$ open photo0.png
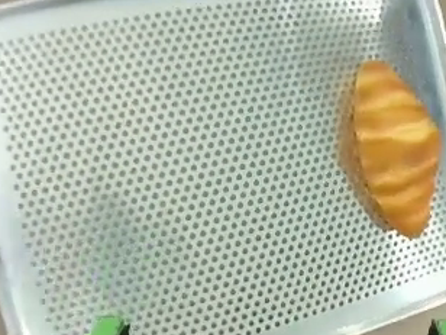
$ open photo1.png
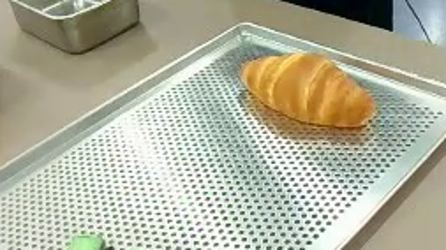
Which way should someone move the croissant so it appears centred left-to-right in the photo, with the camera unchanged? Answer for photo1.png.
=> Left
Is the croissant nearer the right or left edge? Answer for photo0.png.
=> Right
